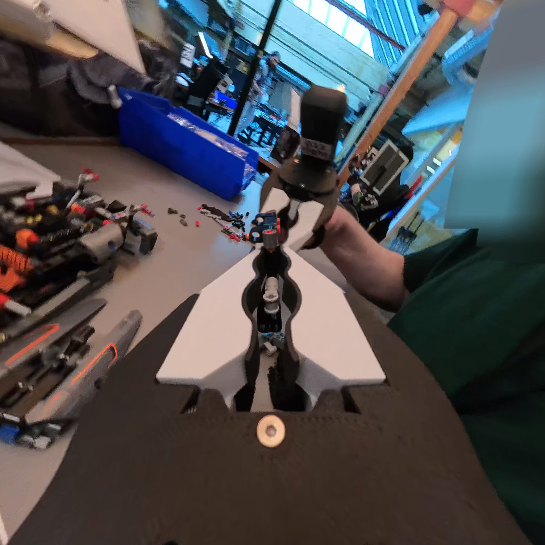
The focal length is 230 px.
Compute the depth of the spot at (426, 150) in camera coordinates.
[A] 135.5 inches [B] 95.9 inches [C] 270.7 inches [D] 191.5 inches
[D]
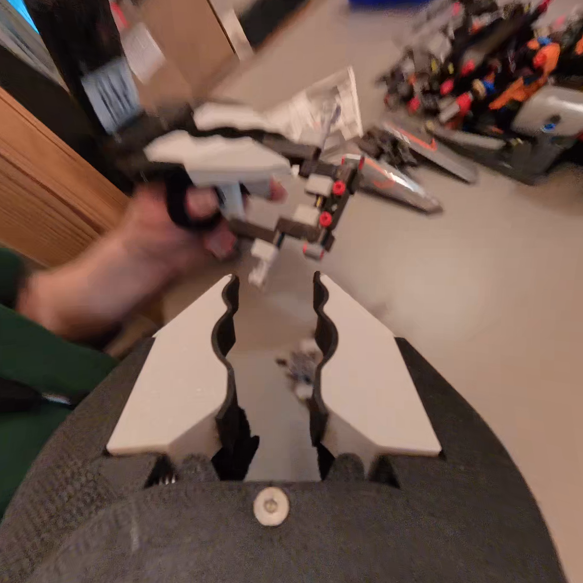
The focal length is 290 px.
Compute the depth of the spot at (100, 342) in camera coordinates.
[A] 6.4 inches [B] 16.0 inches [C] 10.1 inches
[B]
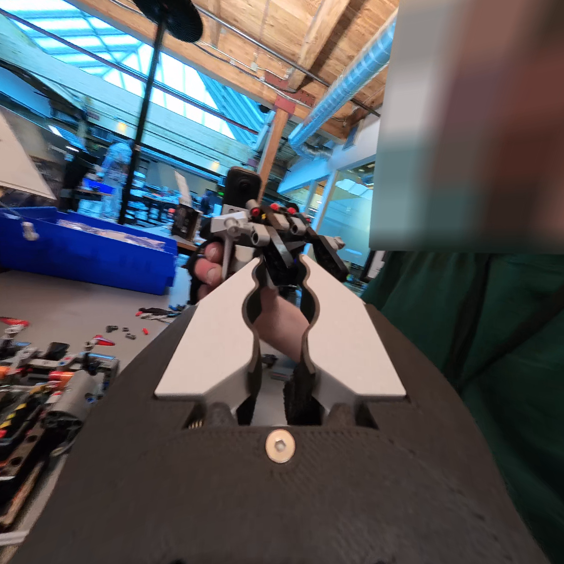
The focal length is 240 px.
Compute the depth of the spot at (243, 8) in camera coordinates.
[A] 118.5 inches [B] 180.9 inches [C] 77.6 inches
[A]
